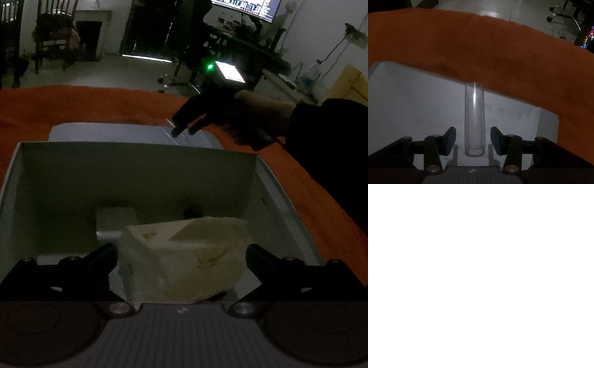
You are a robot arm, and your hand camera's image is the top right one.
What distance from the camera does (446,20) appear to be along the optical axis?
294 mm

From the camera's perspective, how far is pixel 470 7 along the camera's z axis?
45.90 inches

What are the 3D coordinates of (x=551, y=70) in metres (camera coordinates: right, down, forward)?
(0.137, -0.043, 0.234)

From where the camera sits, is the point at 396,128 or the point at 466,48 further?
the point at 466,48

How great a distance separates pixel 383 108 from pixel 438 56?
142 mm

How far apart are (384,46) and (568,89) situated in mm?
430

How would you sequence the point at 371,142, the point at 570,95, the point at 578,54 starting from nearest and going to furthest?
1. the point at 371,142
2. the point at 570,95
3. the point at 578,54

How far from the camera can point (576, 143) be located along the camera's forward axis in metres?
0.173

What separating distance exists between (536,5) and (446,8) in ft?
3.465

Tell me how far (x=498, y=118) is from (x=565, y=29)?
1.391 m

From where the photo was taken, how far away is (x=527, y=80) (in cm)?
22.7

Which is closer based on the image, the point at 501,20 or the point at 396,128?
the point at 396,128

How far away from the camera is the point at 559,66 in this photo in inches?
9.37

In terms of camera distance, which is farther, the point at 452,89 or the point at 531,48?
the point at 531,48

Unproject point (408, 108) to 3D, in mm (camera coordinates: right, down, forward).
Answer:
(-117, 25, 195)

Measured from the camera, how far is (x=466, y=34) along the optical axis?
27.0 centimetres

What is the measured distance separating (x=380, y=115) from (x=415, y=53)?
14.4 centimetres

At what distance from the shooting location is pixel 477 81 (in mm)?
223

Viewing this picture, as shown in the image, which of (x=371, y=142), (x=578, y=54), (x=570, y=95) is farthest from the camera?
(x=578, y=54)

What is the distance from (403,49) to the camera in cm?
25.7

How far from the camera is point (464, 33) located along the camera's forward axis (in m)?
0.272

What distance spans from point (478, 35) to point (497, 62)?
0.256ft

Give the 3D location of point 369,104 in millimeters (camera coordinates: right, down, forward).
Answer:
(-213, 22, 192)
